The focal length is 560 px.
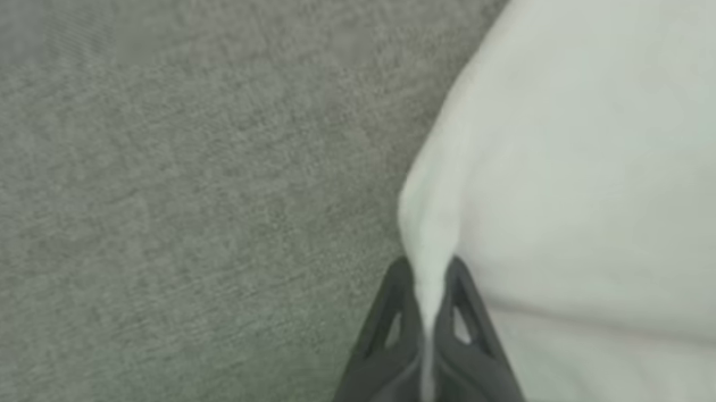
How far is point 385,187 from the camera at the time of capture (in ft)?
0.327

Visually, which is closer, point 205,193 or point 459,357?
point 459,357

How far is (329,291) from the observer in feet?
0.330

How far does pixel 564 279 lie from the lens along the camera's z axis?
0.307 feet

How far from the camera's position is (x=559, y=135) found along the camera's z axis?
0.311 feet

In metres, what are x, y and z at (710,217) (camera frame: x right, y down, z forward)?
(0.060, 0.003, 0.090)

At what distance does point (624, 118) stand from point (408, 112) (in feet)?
0.123

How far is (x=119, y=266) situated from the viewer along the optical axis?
0.108 m

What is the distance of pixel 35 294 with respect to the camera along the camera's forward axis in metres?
0.111

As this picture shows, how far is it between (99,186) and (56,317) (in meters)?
0.027

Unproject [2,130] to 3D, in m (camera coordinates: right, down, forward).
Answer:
(-0.069, -0.014, 0.114)

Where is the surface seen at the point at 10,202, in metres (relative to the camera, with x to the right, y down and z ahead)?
(-0.067, 0.000, 0.112)

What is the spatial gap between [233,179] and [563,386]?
2.76 inches

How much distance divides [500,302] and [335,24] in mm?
58

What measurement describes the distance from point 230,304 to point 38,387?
43 mm

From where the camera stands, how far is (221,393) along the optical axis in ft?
0.338

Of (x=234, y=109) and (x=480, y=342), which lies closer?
(x=480, y=342)

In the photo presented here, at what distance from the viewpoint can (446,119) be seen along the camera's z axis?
0.316 ft

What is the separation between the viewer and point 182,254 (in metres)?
0.106

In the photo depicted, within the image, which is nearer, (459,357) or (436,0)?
(459,357)

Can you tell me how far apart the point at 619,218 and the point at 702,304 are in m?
0.021
